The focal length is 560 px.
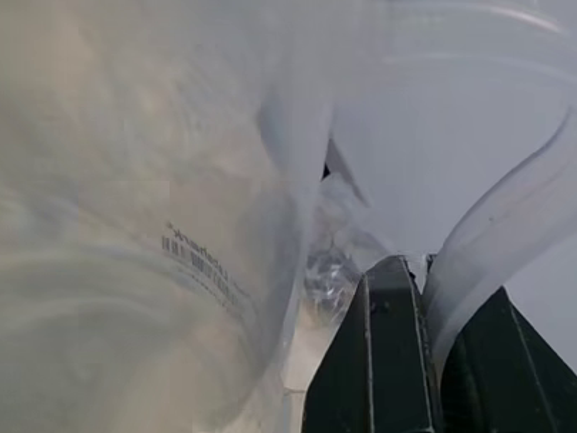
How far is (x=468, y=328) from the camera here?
0.223ft

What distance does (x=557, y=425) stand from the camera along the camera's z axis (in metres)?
0.058

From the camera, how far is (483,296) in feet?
0.238

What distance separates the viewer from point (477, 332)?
0.221 ft

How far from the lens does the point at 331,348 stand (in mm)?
69

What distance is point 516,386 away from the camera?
0.200ft

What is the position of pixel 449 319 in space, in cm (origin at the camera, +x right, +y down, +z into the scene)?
(2.1, 1.3, 7.0)

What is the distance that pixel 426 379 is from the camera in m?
0.063

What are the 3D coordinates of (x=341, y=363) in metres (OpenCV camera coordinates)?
(0.006, 0.018, 0.067)

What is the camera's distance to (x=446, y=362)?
0.224 feet

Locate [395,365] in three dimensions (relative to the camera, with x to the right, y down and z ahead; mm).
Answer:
(13, 18, 65)

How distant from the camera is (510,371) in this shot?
0.062 metres
